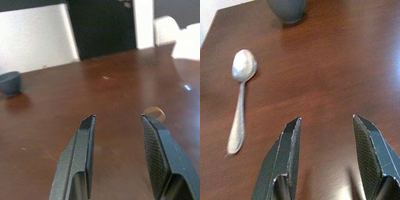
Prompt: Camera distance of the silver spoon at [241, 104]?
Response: The z-distance from the camera to the silver spoon at [241, 104] is 22.7 cm.

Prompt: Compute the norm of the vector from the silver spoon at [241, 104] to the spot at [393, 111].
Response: A straight line from the silver spoon at [241, 104] to the spot at [393, 111] would be 18.2 cm long.

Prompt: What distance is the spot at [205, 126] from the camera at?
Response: Along the camera's viewing axis, the spot at [205, 126] is 22.0 cm out.

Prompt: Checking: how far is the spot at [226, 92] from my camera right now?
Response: The spot at [226, 92] sits 25.1 cm from the camera.

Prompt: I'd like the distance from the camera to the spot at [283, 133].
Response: From the lens, the spot at [283, 133] is about 9.1 cm away.

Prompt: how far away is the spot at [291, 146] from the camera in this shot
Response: Measured from the camera, the spot at [291, 146] is 7.9 cm away.

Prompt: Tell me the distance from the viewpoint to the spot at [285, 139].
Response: The camera sees the spot at [285, 139] at a depth of 8.5 cm.

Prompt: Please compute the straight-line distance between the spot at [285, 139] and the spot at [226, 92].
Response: The spot at [285, 139] and the spot at [226, 92] are 19.5 cm apart.

